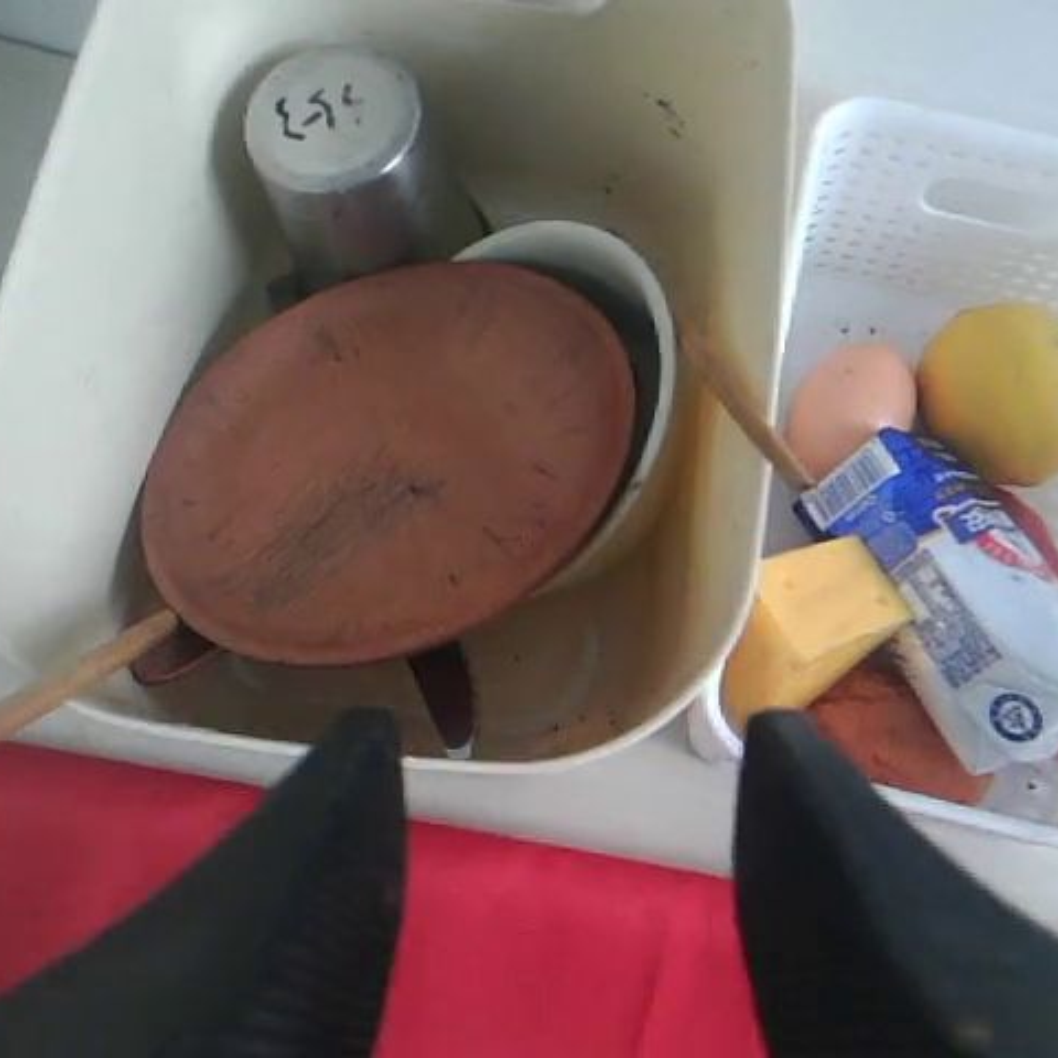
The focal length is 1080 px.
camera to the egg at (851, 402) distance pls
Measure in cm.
About 35.8 cm
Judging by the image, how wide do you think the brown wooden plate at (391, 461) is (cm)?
About 14.6 cm
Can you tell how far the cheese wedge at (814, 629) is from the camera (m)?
About 0.305 m
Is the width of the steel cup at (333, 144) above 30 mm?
Yes
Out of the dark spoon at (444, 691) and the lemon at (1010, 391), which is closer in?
The dark spoon
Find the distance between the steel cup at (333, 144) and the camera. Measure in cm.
About 32.9 cm
